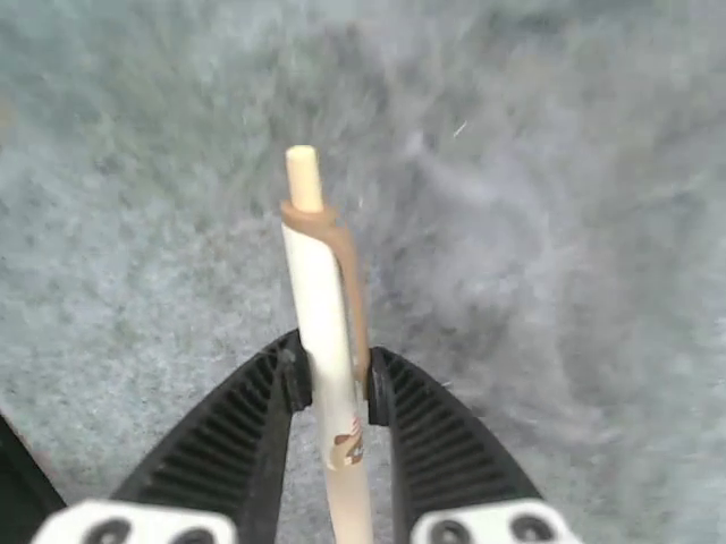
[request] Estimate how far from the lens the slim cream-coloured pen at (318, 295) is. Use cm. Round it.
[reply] 12 centimeters
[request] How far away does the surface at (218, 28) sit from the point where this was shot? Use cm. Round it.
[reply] 14 centimeters
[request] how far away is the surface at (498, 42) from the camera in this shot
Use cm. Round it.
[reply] 15 centimeters
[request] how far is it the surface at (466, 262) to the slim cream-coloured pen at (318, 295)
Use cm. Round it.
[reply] 7 centimeters
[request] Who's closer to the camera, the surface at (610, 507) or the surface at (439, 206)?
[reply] The surface at (439, 206)
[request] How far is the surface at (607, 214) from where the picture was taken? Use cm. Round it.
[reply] 16 centimeters
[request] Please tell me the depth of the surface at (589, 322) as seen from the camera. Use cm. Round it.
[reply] 17 centimeters
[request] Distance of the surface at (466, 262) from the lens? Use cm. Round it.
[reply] 16 centimeters
